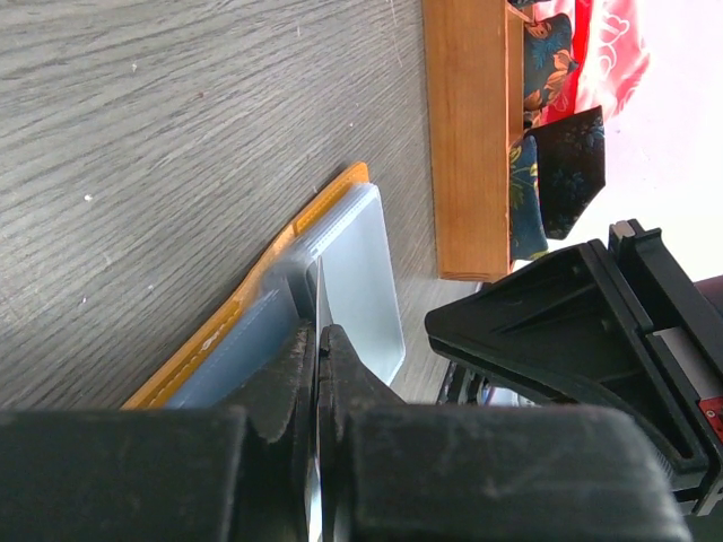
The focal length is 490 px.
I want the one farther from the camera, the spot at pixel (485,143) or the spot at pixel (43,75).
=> It would be the spot at pixel (485,143).
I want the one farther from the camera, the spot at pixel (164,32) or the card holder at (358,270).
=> It would be the card holder at (358,270).
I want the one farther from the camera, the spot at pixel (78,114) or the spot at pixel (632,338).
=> It would be the spot at pixel (632,338).
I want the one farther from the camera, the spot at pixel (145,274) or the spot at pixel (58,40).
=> It would be the spot at pixel (145,274).
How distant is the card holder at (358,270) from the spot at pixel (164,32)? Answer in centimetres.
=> My estimate is 9.7cm.
